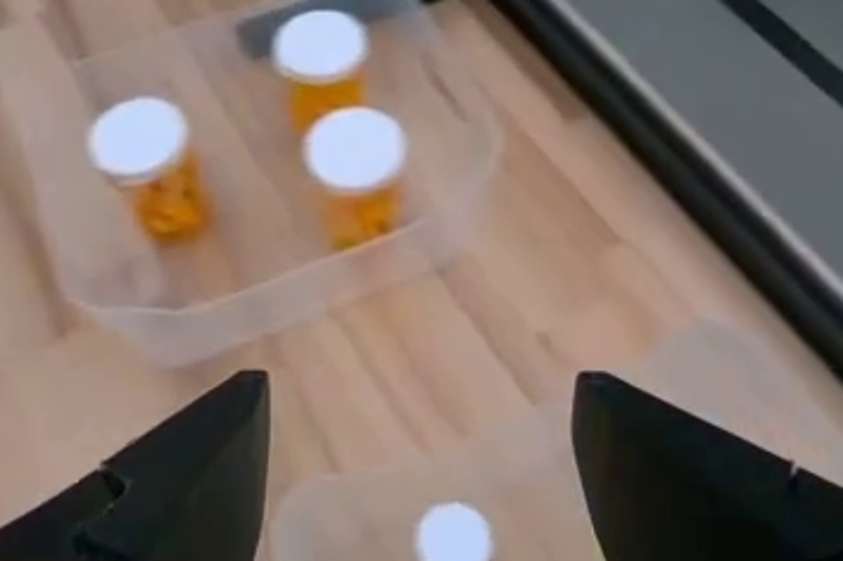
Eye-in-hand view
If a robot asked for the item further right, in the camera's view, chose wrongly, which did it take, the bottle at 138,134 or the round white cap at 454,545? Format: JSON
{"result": "the bottle"}
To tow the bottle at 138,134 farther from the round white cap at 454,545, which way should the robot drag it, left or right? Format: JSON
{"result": "left"}
